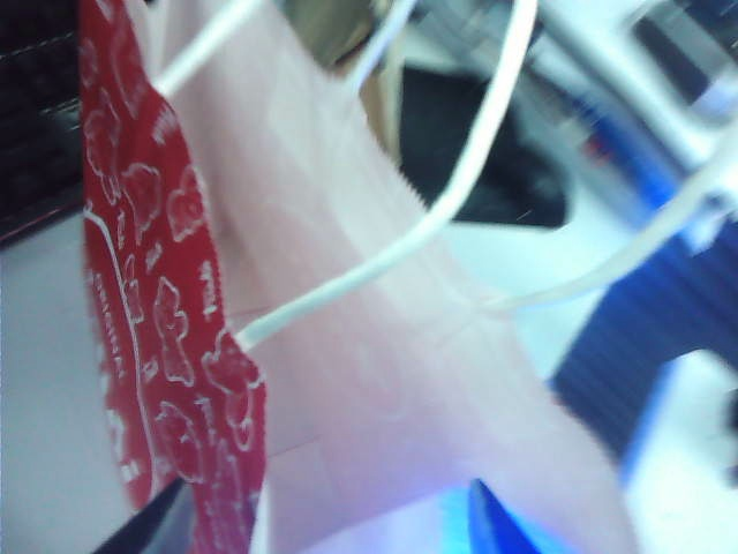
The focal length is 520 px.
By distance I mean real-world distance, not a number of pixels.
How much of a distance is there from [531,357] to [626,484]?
12.6 cm

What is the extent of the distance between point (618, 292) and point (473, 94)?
0.266 meters

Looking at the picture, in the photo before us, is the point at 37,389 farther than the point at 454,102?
No

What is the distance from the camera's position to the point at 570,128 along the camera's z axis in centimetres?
61.2

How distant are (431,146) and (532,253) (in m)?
0.147

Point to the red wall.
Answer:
(163, 300)

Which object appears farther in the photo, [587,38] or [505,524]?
[587,38]

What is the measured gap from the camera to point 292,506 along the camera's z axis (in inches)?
13.04

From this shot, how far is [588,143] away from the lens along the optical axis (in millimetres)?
612

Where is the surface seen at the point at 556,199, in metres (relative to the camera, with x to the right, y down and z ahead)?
(0.188, -0.084, 0.555)

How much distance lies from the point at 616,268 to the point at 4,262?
20.52 inches

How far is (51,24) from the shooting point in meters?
0.396

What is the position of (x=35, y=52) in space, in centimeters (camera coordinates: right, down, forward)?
(-25.0, -16.5, 38.1)

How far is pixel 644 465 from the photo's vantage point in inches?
17.64

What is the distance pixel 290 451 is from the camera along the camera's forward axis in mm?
345

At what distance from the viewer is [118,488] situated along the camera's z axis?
1.026ft

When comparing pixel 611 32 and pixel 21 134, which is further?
pixel 611 32

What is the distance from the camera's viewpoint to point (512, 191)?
53.9cm
